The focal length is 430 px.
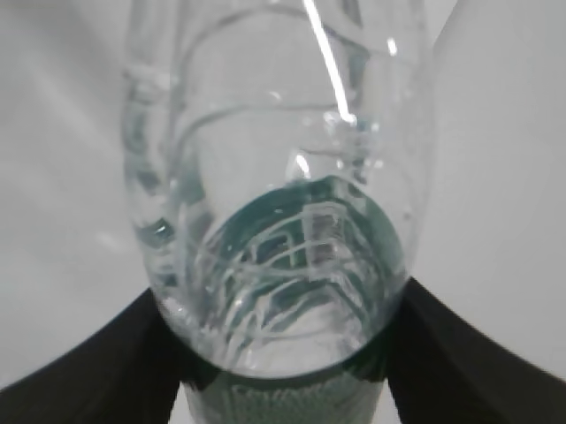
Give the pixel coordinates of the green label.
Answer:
[301, 256]

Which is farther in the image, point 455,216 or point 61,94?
point 455,216

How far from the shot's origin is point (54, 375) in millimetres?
70

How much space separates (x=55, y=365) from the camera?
0.243ft

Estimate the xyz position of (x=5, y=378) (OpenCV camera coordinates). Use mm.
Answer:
(-142, 93, 222)

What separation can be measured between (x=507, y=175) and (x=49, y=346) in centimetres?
35.8

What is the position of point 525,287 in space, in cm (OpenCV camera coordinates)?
(19.8, 7.5, 36.1)

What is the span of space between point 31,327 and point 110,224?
0.064 m

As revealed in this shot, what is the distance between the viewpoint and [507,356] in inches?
3.07

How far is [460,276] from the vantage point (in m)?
0.381

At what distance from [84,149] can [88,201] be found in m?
0.029

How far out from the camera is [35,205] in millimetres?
208

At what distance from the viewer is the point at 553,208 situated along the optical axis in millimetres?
373

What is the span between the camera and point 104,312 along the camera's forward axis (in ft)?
0.865

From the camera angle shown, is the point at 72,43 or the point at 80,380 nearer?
the point at 80,380

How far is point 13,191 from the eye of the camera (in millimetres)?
198

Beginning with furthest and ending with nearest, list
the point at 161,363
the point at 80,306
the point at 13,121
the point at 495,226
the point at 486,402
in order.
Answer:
the point at 495,226
the point at 80,306
the point at 13,121
the point at 161,363
the point at 486,402
